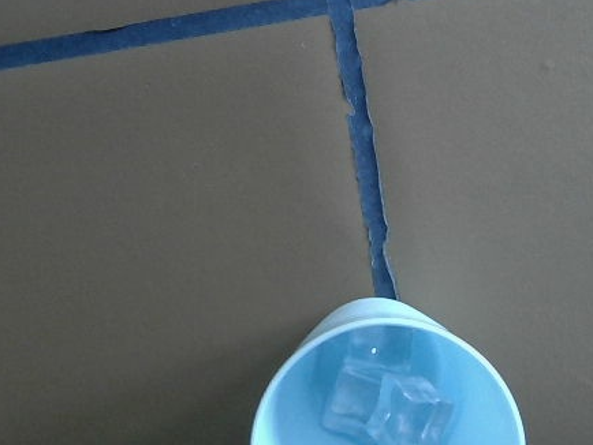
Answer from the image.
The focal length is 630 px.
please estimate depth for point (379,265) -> approx. 26.0 centimeters
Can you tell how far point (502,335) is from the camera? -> approx. 25.8 centimeters
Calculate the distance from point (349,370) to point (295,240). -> approx. 5.7 centimeters
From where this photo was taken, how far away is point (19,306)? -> approx. 27.2 centimeters
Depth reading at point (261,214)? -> approx. 26.2 centimeters
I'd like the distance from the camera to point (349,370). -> approx. 25.9 centimeters
